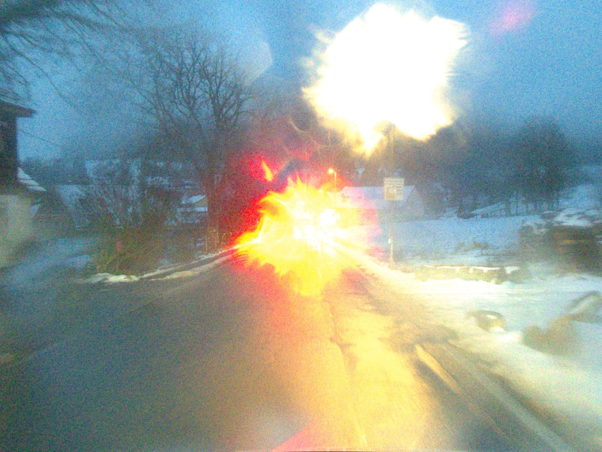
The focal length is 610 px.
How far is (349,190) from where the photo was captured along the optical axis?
237 feet

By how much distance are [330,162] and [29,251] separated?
53018 mm

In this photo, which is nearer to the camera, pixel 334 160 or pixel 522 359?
pixel 522 359

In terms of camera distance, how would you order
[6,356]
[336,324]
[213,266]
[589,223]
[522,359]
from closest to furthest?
[522,359] < [6,356] < [336,324] < [589,223] < [213,266]

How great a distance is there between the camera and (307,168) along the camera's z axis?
237ft

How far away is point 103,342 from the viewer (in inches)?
322

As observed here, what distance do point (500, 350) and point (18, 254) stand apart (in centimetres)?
1774

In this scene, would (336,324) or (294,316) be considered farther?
(294,316)

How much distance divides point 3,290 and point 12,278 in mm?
2389

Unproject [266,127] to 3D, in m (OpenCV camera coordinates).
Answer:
(-2.49, -6.73, 43.75)

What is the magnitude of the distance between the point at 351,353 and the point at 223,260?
71.8 ft

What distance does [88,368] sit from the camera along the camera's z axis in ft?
22.4

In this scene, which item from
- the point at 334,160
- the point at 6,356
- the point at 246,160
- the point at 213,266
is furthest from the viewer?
the point at 334,160

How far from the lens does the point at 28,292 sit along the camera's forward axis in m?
17.1

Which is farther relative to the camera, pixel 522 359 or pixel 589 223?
pixel 589 223

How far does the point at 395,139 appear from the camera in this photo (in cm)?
2068

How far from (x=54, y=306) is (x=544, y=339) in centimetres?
1102

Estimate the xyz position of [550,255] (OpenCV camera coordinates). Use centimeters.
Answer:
(1027, 115, 2464)

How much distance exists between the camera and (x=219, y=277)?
18.2 metres

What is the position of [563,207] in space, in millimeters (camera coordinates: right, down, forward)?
(10785, -718, 24482)

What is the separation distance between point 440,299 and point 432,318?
230cm

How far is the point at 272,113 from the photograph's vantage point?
46.8 meters

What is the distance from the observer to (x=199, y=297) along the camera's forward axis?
13.2 metres
